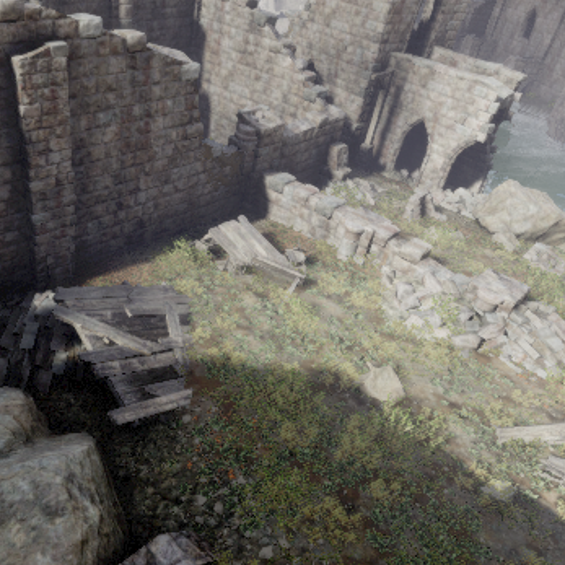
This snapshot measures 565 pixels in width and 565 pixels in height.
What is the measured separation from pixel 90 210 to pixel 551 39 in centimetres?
5415

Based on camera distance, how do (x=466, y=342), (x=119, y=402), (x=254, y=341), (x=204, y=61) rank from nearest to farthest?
(x=119, y=402), (x=254, y=341), (x=466, y=342), (x=204, y=61)

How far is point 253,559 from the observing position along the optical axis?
904 cm

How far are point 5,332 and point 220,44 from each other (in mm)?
19493

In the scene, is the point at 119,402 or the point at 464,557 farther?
the point at 119,402

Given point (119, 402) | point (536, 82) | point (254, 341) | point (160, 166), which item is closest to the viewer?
point (119, 402)

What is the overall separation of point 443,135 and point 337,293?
12.9 metres

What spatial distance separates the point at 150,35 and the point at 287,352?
1871cm

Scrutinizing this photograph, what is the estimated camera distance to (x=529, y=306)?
17.1 metres

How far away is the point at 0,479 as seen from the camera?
287 inches

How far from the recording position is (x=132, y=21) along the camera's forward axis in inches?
924

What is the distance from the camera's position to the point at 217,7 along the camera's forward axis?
25475 mm

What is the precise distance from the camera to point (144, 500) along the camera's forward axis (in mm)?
9540

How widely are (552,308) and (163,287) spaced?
11.4 meters

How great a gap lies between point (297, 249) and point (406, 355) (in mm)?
4999

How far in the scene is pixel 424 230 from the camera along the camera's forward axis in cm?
2139

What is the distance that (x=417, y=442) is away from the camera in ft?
40.0

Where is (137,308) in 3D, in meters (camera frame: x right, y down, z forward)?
(-3.87, 0.70, 13.28)

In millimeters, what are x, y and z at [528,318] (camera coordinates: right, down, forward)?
(6808, 1069, 16469)

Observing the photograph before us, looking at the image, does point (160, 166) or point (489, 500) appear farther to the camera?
point (160, 166)

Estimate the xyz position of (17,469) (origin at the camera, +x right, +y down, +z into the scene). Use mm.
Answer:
(-4187, 2964, 7511)

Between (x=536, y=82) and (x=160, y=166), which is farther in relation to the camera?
(x=536, y=82)

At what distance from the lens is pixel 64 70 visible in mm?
12172
